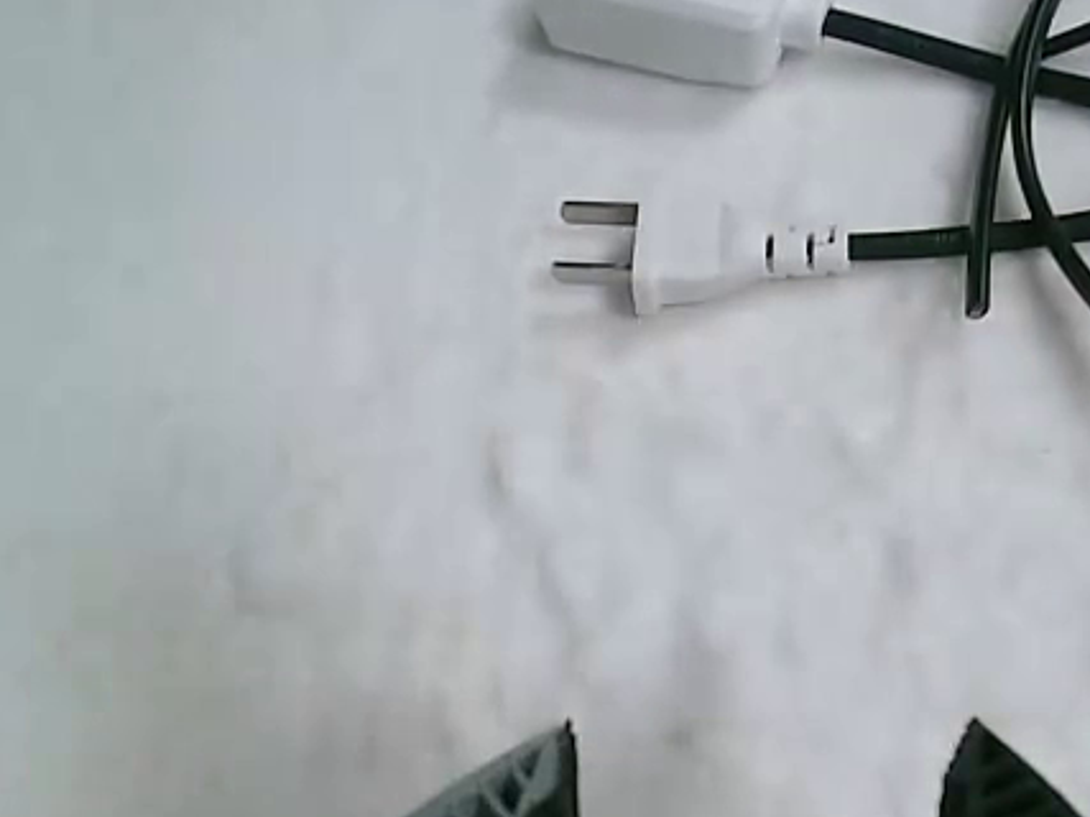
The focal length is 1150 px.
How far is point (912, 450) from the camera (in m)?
0.192
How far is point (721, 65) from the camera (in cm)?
22.0
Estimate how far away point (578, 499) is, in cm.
20.3
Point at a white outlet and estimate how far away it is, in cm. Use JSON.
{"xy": [672, 1], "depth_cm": 21.2}
